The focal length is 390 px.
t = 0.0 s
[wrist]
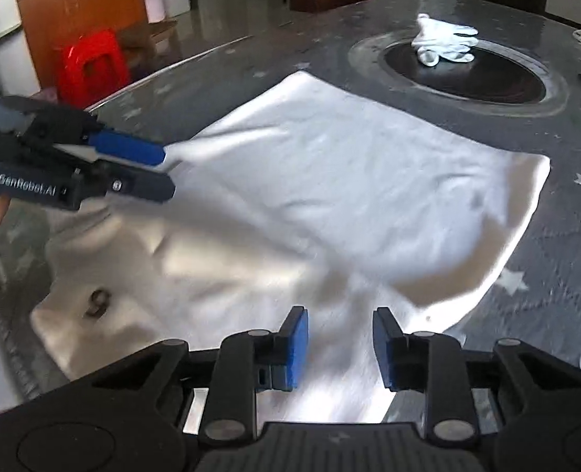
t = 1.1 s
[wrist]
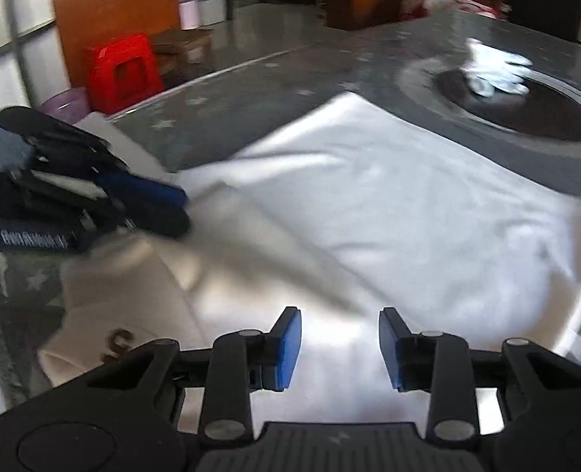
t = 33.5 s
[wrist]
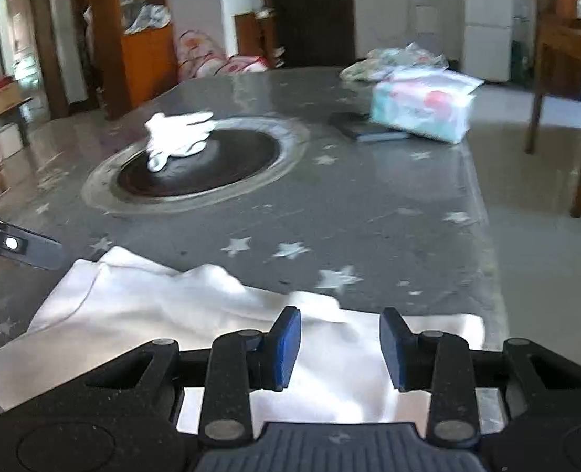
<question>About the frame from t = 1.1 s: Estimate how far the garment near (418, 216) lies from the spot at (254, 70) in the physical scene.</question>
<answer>36.0 cm</answer>
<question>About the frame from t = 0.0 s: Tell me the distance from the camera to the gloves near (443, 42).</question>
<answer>49.6 cm</answer>
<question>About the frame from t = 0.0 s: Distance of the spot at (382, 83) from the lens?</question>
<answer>42.2 cm</answer>
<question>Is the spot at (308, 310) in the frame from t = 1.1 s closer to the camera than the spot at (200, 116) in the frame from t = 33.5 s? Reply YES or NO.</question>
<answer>YES</answer>
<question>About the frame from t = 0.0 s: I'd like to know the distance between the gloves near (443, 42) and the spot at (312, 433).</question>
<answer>58.7 cm</answer>
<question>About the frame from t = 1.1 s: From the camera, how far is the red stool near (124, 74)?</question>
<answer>163.4 cm</answer>
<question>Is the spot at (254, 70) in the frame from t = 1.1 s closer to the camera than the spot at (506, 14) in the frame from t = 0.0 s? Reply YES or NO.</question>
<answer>YES</answer>
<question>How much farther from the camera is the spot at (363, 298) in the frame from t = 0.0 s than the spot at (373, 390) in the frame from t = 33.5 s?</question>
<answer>3.8 cm</answer>
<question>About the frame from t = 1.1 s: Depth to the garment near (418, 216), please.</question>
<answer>25.6 cm</answer>
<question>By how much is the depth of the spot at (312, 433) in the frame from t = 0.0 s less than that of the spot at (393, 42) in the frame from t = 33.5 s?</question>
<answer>373.9 cm</answer>
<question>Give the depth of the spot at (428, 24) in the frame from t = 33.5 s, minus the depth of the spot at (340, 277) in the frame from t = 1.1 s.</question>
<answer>328.5 cm</answer>
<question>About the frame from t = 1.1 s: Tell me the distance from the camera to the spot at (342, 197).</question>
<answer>27.5 cm</answer>
